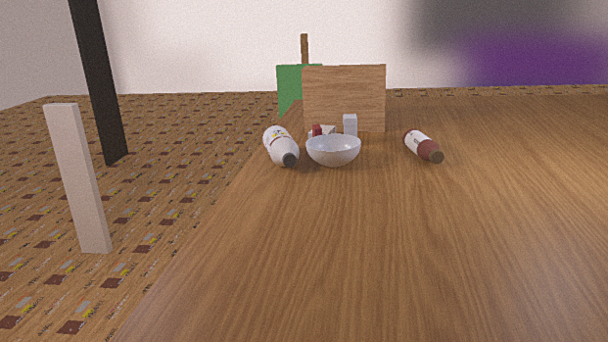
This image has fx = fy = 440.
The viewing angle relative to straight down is 68 deg.
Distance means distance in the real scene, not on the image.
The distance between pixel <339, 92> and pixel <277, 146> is 12.3 inches.
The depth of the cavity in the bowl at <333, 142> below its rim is 1.9 inches.
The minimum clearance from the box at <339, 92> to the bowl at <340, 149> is 7.1 inches.
